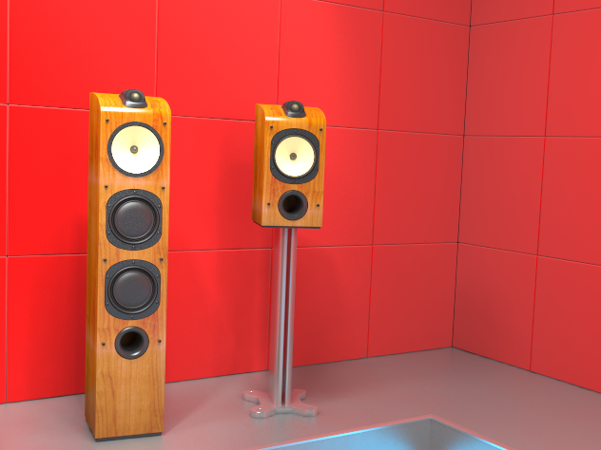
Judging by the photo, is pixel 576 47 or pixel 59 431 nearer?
pixel 59 431

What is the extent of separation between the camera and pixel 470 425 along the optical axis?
110 inches

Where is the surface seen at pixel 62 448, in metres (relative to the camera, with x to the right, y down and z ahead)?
(-0.69, 0.65, 2.50)

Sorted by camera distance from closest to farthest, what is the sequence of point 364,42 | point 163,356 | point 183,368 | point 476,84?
point 163,356
point 183,368
point 364,42
point 476,84

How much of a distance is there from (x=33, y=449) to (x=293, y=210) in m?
1.15

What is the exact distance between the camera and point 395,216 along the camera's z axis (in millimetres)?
3705

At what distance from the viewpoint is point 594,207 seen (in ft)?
10.6

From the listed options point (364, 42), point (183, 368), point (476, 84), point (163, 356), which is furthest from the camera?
point (476, 84)

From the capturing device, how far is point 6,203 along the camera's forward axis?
2855 mm

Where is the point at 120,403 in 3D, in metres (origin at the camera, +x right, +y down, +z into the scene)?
(-0.54, 0.53, 2.57)

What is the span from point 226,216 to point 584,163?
142 centimetres

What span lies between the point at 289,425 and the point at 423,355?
3.88 feet

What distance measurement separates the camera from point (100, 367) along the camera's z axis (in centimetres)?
254

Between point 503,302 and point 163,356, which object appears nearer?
point 163,356

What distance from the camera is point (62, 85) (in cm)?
291

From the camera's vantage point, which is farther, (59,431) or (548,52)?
(548,52)

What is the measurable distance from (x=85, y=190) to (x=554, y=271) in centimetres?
187

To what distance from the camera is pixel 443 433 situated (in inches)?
111

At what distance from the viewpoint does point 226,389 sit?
3.15 m

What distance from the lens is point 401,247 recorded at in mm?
3741

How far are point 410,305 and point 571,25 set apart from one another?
4.57ft

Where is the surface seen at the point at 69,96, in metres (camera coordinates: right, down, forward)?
(-0.78, -0.44, 2.93)

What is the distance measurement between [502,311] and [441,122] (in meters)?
0.89
